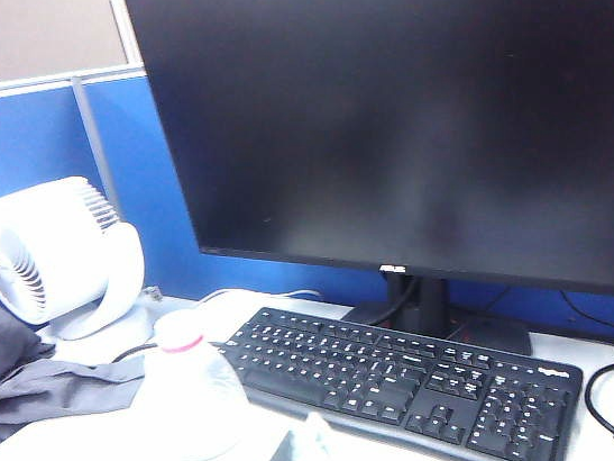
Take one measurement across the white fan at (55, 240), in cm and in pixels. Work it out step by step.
Real size ≈ 24.4 cm
Opposite edges: (38, 184), (86, 335)
Size in pixels = √((86 − 38)² + (335 − 184)²) = 158 px
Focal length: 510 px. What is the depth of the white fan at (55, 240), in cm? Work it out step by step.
Distance from the camera = focal length × real size / size in pixels = 510 × 24.4 / 158 = 78.8 cm
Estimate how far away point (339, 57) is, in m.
0.510
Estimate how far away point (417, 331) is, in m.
0.650
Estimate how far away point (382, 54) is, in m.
0.488
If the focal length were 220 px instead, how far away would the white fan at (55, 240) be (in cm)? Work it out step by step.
Distance from the camera = focal length × real size / size in pixels = 220 × 24.4 / 158 = 34.0 cm
